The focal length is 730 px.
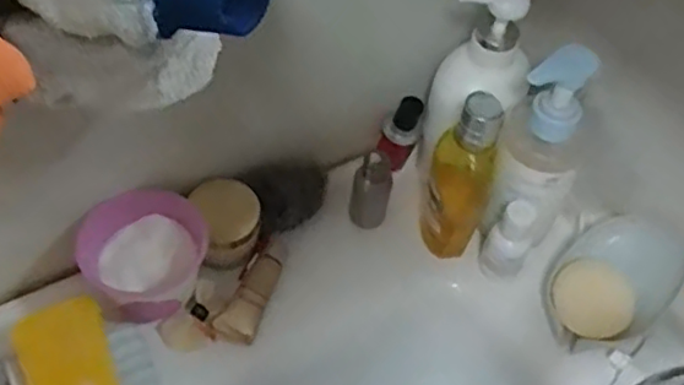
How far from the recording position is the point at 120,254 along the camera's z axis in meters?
0.547

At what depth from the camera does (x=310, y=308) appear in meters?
0.581

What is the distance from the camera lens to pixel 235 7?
12.56 inches

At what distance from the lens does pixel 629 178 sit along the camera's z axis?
1.888ft

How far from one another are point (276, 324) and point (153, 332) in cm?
9.3

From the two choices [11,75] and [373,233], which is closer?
[11,75]

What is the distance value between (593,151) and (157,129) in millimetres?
335

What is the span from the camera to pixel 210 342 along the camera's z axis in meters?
0.533

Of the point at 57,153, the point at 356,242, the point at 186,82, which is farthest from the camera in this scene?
the point at 356,242

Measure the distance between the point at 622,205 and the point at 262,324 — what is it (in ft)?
0.985

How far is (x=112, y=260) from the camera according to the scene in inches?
21.62

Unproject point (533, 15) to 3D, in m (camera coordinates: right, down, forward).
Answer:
(0.166, -0.153, 0.628)

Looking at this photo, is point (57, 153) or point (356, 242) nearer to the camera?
point (57, 153)

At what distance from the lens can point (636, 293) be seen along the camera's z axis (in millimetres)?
542

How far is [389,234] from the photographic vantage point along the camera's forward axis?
0.623 m

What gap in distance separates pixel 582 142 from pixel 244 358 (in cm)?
31.0

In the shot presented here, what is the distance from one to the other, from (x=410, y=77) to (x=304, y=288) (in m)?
0.201

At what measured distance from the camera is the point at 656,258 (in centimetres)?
54.7

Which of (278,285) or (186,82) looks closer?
(186,82)

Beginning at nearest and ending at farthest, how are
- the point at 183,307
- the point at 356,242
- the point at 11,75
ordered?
the point at 11,75 → the point at 183,307 → the point at 356,242

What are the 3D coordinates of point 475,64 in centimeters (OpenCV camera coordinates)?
(10.1, -9.8, 55.5)

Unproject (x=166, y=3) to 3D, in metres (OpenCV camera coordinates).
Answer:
(-0.076, -0.082, 0.314)

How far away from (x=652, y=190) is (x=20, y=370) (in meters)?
0.485
